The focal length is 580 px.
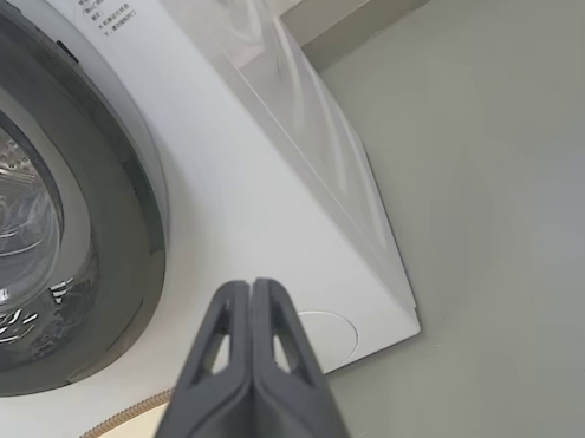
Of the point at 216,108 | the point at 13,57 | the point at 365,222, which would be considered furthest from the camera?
the point at 365,222

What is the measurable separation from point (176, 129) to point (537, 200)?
16.43 inches

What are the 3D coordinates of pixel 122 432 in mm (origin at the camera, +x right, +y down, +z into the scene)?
(-182, 229, 609)

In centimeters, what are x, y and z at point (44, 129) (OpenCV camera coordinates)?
(-16.6, -6.0, 37.2)

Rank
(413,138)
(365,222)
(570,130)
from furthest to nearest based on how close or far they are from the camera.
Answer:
(413,138), (570,130), (365,222)

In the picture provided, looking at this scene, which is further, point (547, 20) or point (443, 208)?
point (547, 20)

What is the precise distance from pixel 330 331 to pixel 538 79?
0.448 m

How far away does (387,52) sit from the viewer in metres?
1.061

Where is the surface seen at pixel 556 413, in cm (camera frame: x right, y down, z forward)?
(21.0, 15.7, 49.4)

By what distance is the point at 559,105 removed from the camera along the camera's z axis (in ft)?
2.381

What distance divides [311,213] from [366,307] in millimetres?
130

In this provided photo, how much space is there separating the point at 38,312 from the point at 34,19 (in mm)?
272

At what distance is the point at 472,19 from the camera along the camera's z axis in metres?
0.971

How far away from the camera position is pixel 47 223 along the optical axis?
1.570ft

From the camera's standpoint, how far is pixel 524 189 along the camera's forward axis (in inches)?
26.36

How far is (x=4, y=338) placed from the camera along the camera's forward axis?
0.526 metres

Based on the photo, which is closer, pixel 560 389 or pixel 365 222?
pixel 560 389

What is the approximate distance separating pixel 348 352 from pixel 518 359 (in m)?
0.158

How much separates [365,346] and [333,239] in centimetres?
15.3

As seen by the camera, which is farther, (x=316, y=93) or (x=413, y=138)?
(x=413, y=138)

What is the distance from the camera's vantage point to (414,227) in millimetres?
724

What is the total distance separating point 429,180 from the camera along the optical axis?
0.767 meters

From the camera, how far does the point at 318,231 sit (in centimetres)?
49.6
